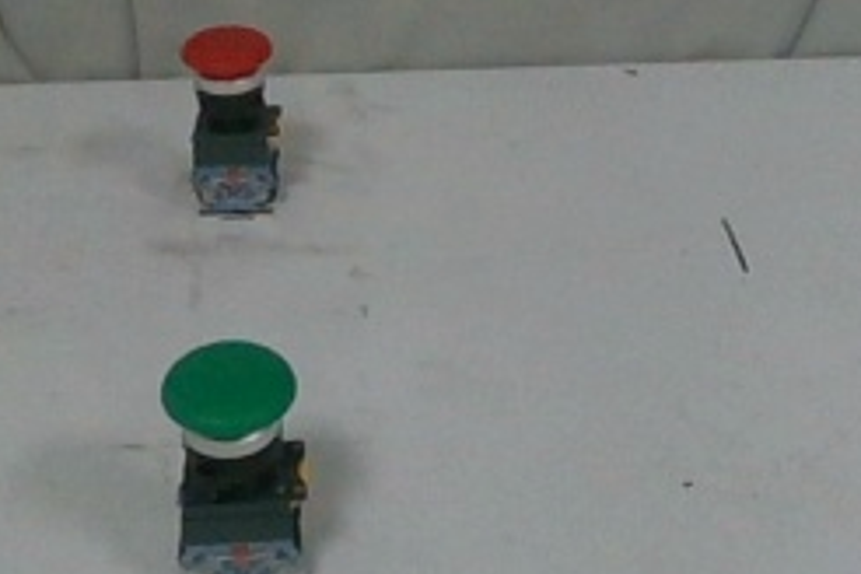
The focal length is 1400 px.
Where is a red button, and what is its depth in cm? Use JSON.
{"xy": [229, 50], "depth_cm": 57.6}
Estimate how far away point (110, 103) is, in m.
0.69
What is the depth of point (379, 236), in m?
0.58
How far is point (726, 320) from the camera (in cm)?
53.2
